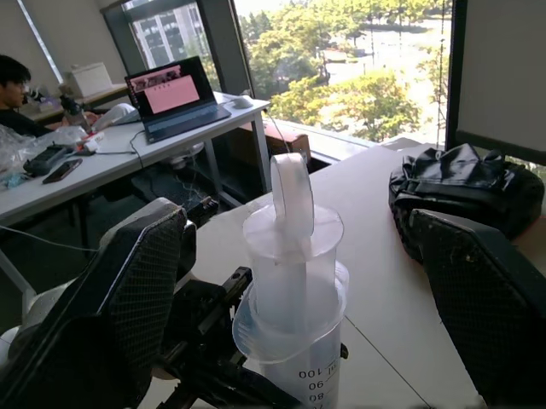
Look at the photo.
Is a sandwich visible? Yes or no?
no

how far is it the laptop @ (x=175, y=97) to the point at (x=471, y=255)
42.4 inches

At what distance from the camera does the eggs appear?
not in this picture

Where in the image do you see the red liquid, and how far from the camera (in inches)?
not in this picture

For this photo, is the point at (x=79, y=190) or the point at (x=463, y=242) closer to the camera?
the point at (x=463, y=242)

